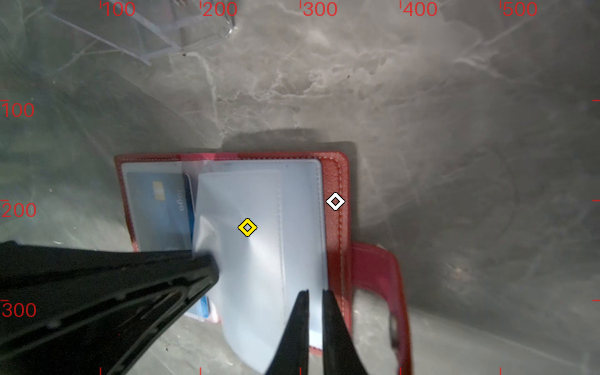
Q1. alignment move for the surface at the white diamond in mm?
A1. right 12 millimeters, up 36 millimeters

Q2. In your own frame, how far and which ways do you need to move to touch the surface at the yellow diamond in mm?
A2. left 33 millimeters, up 17 millimeters, forward 29 millimeters

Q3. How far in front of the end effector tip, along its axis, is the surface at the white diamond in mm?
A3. 21 millimeters

